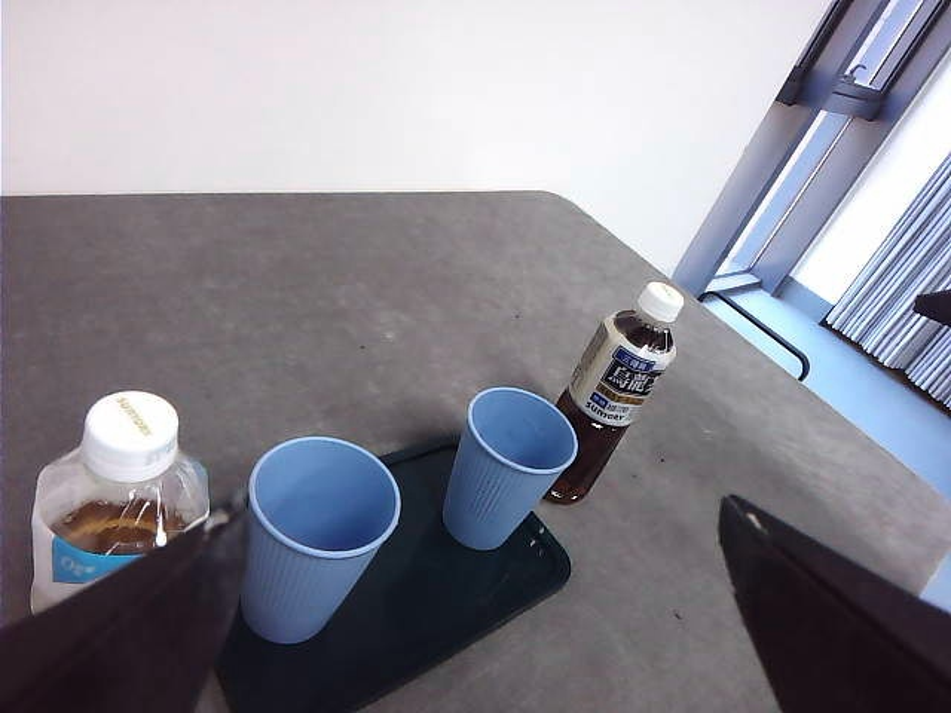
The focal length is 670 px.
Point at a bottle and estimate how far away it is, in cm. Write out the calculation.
Position in the image: (629, 352)
Edge pixels: (575, 372), (638, 411)
Apparent size = √((638 - 575)² + (411 - 372)²) = 74 px
True size ≈ 5.9 cm
Distance from the camera = focal length × true size / apparent size = 670 × 5.9 / 74 = 53.4 cm
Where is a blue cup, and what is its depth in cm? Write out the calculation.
Position in the image: (324, 501)
Edge pixels: (314, 635), (329, 439)
Apparent size = √((329 - 314)² + (635 - 439)²) = 197 px
True size ≈ 12.0 cm
Distance from the camera = focal length × true size / apparent size = 670 × 12.0 / 197 = 40.8 cm
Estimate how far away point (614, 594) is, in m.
0.547
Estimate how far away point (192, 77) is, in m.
0.696
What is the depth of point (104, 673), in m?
0.084
